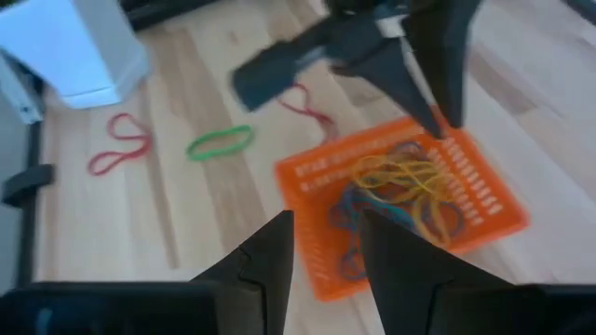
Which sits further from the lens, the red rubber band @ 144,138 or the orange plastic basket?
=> It's the red rubber band.
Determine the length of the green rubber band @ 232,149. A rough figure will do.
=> Estimated 80 millimetres.
